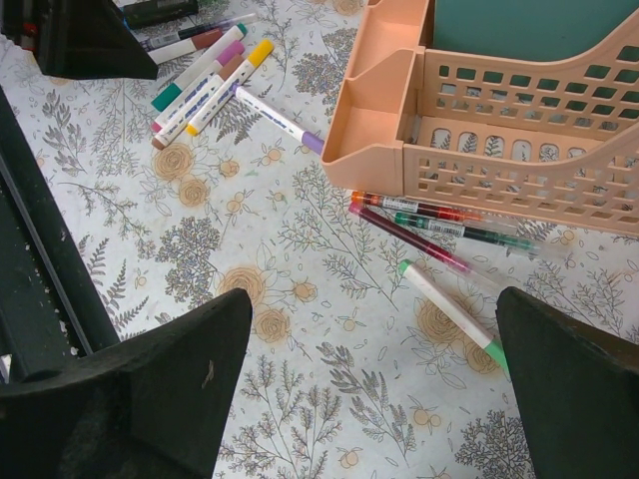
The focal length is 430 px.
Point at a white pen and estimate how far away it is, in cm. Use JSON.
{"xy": [199, 122], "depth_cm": 40.8}
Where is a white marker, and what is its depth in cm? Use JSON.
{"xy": [475, 331], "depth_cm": 33.1}
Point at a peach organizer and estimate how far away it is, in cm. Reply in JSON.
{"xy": [616, 140], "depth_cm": 23.6}
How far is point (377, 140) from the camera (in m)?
0.393
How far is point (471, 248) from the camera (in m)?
0.361
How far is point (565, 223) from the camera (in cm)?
35.6
